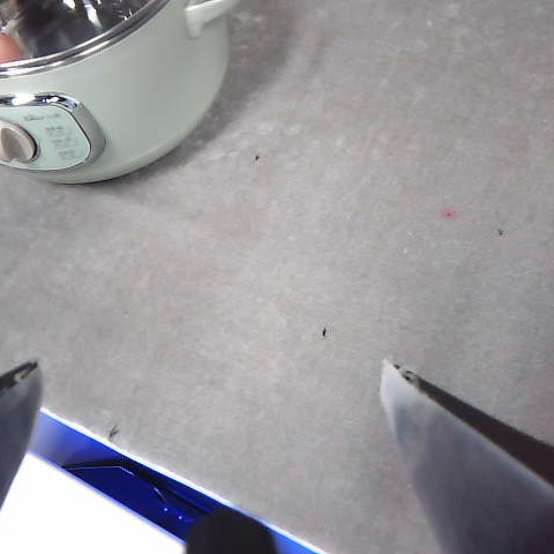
Prompt: If the pot seen at (146, 94) were slid straight up to the top edge of the photo, would it still be in the left half?
Response: Yes.

Prompt: Would a gripper entering from the left border of the photo reach the lid sooner than one entering from the right border?
Response: Yes.

